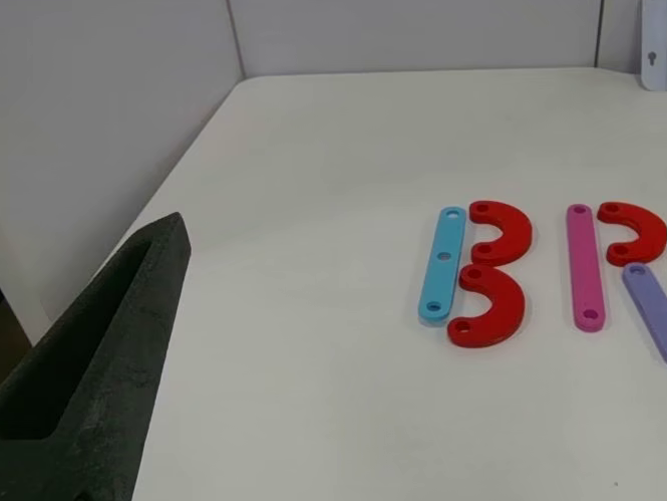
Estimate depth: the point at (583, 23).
0.650 metres.

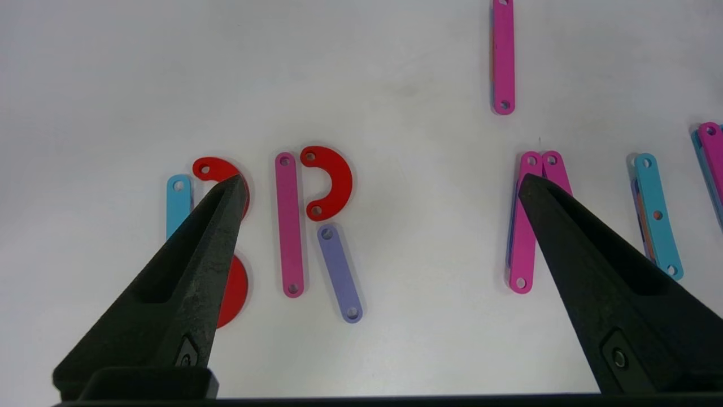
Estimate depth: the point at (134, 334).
0.068 metres.

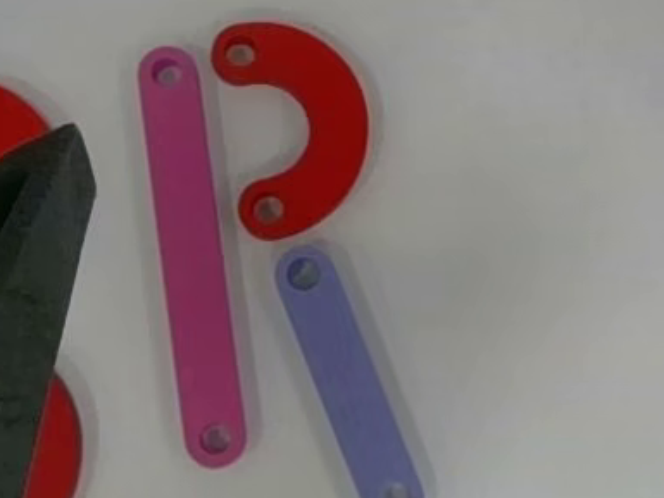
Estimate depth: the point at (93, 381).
0.341 metres.

